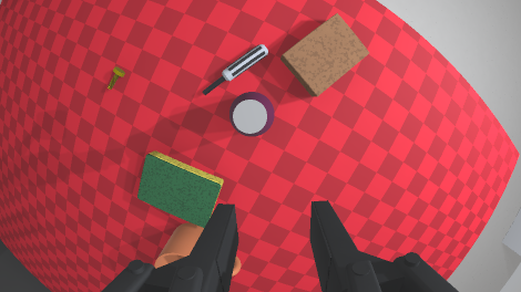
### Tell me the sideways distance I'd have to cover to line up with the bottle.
left 1.8 centimetres

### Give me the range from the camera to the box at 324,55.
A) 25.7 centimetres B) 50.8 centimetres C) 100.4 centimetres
A

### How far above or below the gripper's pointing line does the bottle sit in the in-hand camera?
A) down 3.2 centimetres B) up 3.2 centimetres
B

